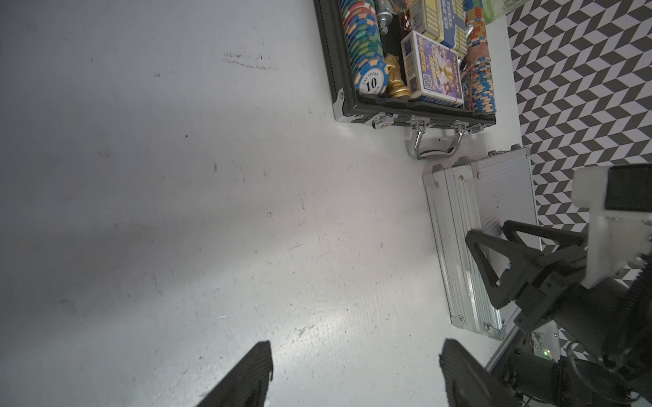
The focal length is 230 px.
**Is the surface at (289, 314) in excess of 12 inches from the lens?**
No.

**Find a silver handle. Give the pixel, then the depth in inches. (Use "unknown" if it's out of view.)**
(435, 150), 12.4 inches

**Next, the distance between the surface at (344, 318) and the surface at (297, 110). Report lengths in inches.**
About 7.3 inches.

